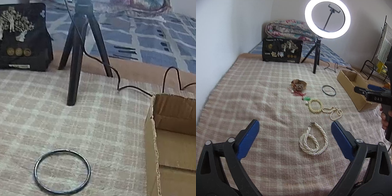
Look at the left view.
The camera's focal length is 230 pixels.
Find the distance between pixel 22,193 and the camera.
A: 23 cm
B: 57 cm
C: 37 cm
A
How far is pixel 149,100 to pixel 109,188?
A: 81 cm
B: 42 cm
C: 21 cm
D: 11 cm
C
how far away is pixel 109,188 from the camera in this shot
A: 26 cm
B: 12 cm
A
Estimate the true distance between pixel 0,117 and pixel 4,5.
A: 7 cm
B: 13 cm
C: 24 cm
C
What is the distance between the camera and pixel 149,100?
A: 61 cm
B: 30 cm
C: 87 cm
D: 43 cm
D
Depth of pixel 0,117 from the viewer?
A: 34 cm
B: 50 cm
C: 73 cm
D: 24 cm
A
what depth is pixel 101,133 at
A: 12 cm
B: 20 cm
C: 34 cm
D: 7 cm
C
At what distance from the camera does pixel 194,8 appear?
A: 284 cm
B: 70 cm
C: 571 cm
D: 142 cm
D
